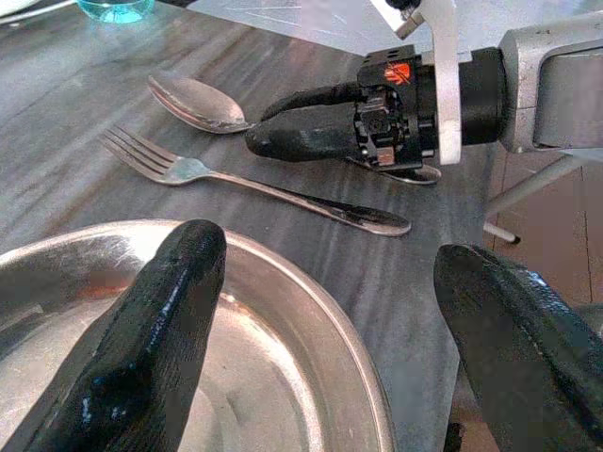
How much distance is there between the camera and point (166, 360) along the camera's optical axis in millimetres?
63

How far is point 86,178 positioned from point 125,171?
0.021 meters

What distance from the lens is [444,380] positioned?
0.152 metres

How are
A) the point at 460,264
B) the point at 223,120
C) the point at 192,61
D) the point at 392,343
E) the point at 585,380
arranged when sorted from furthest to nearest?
the point at 192,61
the point at 223,120
the point at 392,343
the point at 460,264
the point at 585,380

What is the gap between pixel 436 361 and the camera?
157mm

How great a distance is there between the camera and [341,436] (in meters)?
0.122

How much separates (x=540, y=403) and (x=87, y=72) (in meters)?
0.336

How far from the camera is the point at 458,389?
15.1 centimetres

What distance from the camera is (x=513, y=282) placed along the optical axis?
75mm

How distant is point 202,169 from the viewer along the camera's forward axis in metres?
0.218

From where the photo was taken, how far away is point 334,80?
306 millimetres

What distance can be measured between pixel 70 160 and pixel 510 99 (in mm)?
236

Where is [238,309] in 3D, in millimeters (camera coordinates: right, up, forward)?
(-26, -34, 153)

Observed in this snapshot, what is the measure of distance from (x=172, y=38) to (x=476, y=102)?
0.275 metres

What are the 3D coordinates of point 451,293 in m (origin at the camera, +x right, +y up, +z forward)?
(0.037, -0.017, 0.096)

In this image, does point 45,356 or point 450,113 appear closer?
point 45,356

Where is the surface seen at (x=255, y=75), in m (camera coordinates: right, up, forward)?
(-0.038, 0.118, 0.301)

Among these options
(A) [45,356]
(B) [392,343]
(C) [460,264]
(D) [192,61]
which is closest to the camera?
(C) [460,264]

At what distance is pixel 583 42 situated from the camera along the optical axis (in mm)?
154

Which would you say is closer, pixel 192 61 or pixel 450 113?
pixel 450 113

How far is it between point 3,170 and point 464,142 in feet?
0.817

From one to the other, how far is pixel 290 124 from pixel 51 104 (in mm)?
175

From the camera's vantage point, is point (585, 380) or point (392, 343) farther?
point (392, 343)
